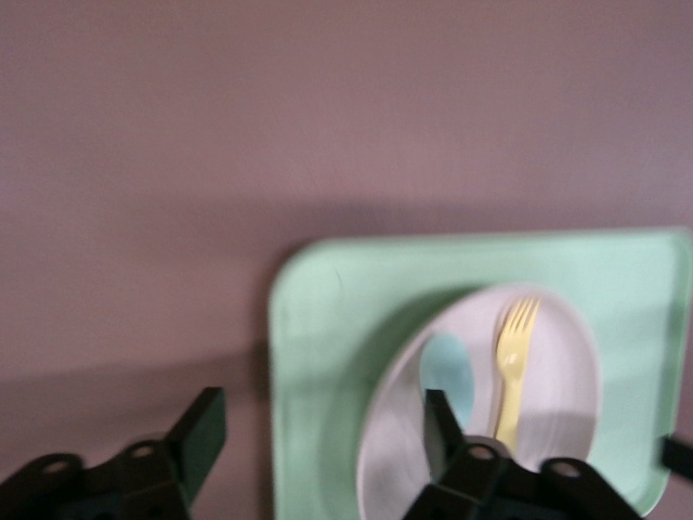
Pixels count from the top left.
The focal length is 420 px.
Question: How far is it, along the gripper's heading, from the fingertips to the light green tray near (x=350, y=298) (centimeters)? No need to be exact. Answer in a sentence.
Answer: Along the gripper's pointing direction, the light green tray near (x=350, y=298) lies ahead of the fingertips by 7 cm.

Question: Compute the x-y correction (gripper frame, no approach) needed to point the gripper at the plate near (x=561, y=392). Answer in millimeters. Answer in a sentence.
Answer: Aligning the claw with the plate near (x=561, y=392) in the end effector's frame takes 164 mm right and 43 mm down.

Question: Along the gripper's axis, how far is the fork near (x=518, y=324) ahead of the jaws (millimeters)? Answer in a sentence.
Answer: The along-axis distance from the fingertips to the fork near (x=518, y=324) works out to 111 mm.

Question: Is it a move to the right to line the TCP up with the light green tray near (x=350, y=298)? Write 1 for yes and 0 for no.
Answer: 1

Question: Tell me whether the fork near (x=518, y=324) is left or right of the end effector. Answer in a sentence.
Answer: To reach the fork near (x=518, y=324), the hand has to go right.

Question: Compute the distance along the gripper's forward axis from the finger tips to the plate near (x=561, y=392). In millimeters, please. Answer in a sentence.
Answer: Measured along the approach axis, the fingertips are short of the plate near (x=561, y=392) by 137 mm.

